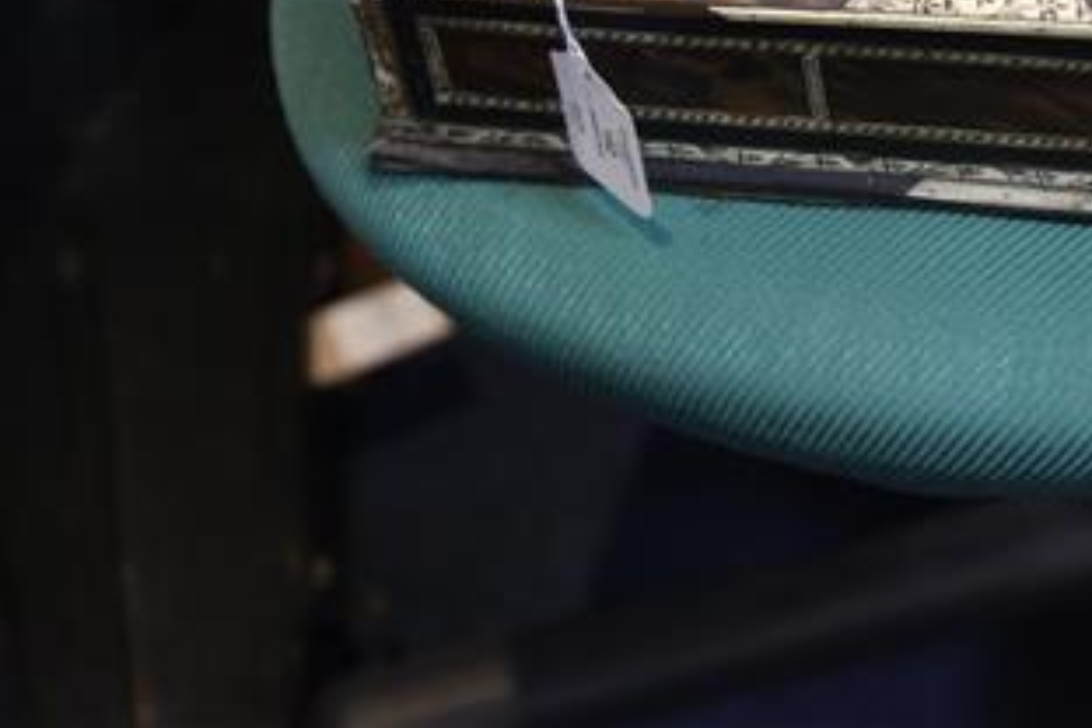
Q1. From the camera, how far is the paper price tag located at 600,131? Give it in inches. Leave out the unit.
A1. 48.7

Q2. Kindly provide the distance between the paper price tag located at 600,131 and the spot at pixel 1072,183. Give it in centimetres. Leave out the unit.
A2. 12.4

